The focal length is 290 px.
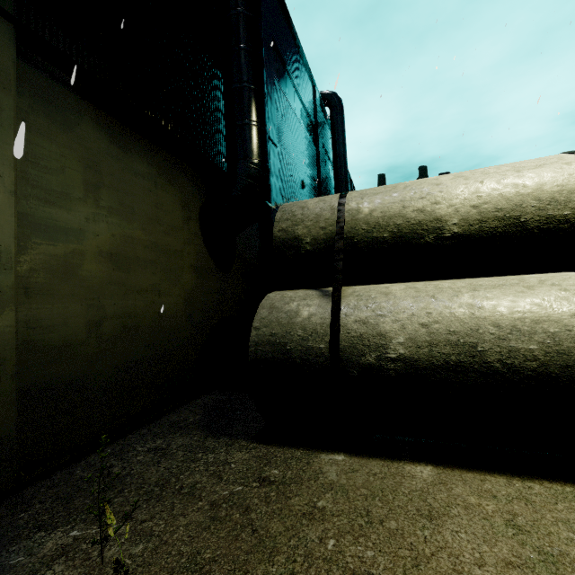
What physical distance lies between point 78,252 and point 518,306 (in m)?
5.39

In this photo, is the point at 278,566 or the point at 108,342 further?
the point at 108,342

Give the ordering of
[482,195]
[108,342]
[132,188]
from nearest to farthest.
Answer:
[482,195], [108,342], [132,188]

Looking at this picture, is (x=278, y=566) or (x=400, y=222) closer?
(x=278, y=566)

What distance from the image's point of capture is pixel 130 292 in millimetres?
4648

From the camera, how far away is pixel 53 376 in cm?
354

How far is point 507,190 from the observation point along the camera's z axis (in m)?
3.79

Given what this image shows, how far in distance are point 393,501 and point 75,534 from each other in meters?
2.67

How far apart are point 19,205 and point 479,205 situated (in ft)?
18.7

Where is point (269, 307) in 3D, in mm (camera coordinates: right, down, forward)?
(-265, 290, 4129)

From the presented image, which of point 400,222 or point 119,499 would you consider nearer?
point 119,499

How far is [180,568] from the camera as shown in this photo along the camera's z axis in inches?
78.3

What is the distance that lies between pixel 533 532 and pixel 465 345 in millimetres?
1482

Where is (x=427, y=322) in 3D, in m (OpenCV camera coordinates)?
(1.57, 0.39, 3.22)

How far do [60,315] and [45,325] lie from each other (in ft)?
0.67

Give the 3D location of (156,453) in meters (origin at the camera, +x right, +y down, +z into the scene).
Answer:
(-1.63, 2.06, 3.58)

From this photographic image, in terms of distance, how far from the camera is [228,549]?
2121 mm

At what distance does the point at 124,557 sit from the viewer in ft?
6.88

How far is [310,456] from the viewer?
3.32m

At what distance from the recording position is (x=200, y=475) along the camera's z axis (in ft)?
10.0

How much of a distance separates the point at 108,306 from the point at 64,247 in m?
0.99

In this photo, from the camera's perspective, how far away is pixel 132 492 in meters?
2.83

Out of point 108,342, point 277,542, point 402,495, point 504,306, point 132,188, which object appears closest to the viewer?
point 277,542
